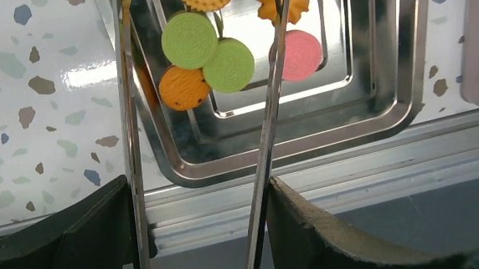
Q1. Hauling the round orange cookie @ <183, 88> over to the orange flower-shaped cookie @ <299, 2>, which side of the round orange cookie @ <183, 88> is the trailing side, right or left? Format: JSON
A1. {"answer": "left"}

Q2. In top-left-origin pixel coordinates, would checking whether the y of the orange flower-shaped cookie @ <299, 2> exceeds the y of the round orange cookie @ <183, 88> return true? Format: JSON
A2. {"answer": "no"}

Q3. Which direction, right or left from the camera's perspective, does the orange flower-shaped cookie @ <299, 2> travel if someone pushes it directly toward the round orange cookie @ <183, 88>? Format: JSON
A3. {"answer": "left"}

